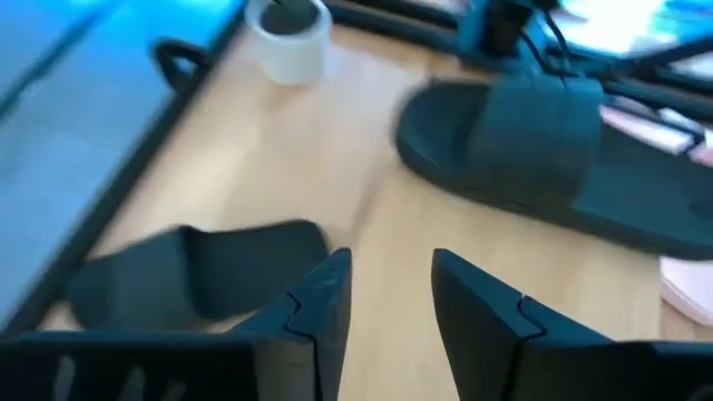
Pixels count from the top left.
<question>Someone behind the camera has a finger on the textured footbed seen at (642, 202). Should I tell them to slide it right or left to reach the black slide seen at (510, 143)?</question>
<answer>left</answer>
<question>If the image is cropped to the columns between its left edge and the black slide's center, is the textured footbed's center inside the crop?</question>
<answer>no</answer>
